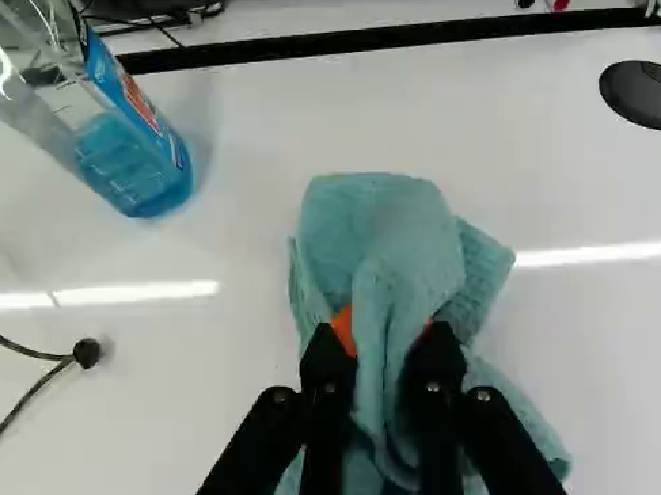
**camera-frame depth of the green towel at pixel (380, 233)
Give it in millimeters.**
I'd estimate 144 millimeters.

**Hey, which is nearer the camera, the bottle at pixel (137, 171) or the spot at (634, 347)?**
The spot at (634, 347) is the nearer one.

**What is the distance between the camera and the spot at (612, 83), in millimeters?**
Roughly 268 millimeters.

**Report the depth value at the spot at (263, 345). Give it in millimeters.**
218 millimeters.

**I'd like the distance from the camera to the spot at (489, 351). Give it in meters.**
That's 0.191 meters.

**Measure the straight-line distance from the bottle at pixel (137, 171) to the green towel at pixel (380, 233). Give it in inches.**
About 7.3 inches, straight-line.

